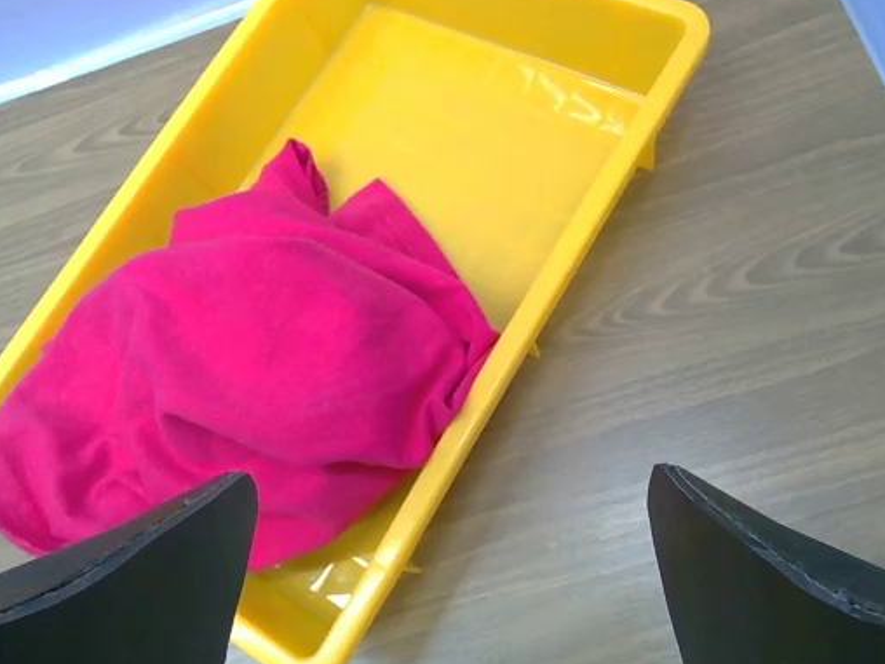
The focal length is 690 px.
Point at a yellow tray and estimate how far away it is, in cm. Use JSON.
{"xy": [507, 96], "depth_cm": 42.1}
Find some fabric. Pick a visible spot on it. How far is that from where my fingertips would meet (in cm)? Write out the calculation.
Where the fingertips would meet: at (449, 486), depth ≈ 14.9 cm
Fabric: at (302, 344), depth ≈ 29.7 cm
Ahead = object depth − fingertip depth = 29.7 − 14.9 = 14.8 cm
Right of the fingertips ≈ -6.9 cm
Down from the fingertips ≈ -4.2 cm
Straight-line distance = √(ahead² + right² + down²) = √(14.8² + (-6.9)² + (-4.2)²) = 16.9 cm
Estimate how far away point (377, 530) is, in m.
0.355
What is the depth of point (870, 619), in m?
0.070
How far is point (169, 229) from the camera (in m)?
0.405
